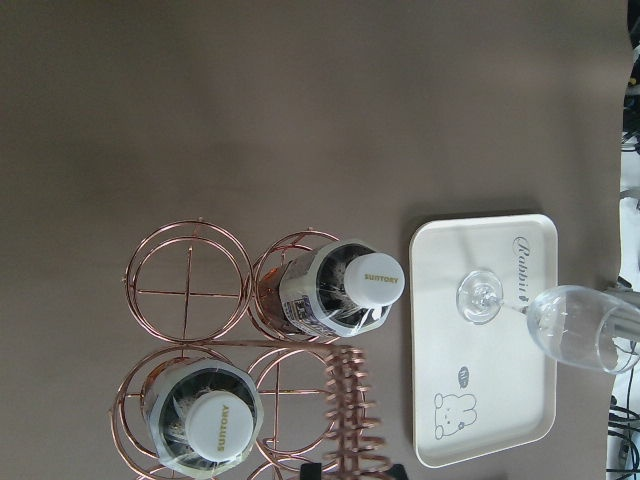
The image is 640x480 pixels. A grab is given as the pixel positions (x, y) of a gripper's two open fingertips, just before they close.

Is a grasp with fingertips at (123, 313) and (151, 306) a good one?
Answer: Yes

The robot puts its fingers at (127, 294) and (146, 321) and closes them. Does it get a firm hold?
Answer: No

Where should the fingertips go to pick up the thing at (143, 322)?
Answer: [[118, 308], [152, 298]]

